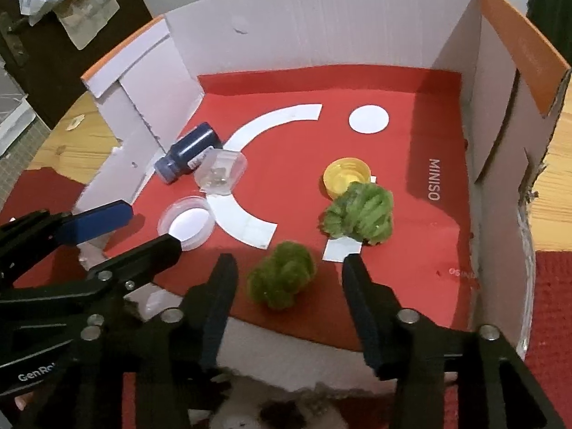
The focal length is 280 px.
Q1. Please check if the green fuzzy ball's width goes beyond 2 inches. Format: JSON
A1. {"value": false}

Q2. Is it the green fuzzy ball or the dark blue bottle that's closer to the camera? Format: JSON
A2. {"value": "green fuzzy ball"}

